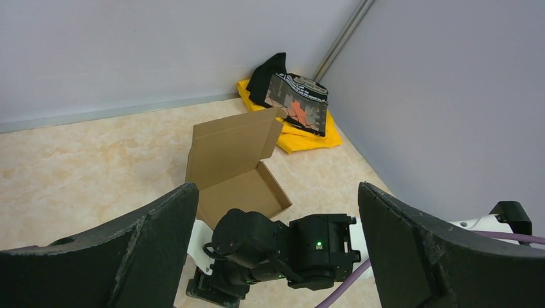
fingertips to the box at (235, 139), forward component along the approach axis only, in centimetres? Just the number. 29.9
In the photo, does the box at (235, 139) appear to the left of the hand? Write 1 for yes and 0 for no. 1
